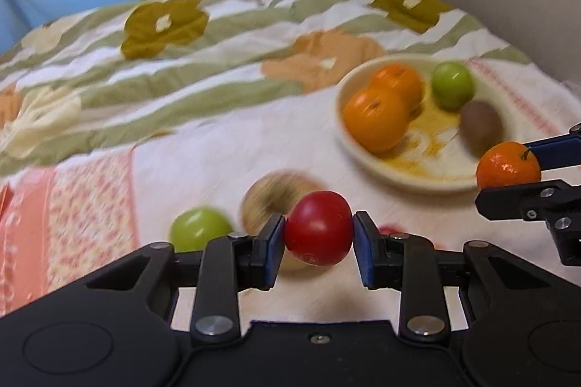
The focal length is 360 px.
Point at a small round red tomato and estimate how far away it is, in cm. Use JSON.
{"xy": [319, 225], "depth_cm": 14.8}
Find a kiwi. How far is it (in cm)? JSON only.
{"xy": [480, 121], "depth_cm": 33.1}
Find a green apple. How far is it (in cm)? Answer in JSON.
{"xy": [450, 79], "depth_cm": 36.9}
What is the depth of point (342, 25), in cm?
86.4
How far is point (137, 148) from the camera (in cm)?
37.3
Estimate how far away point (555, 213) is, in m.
0.125
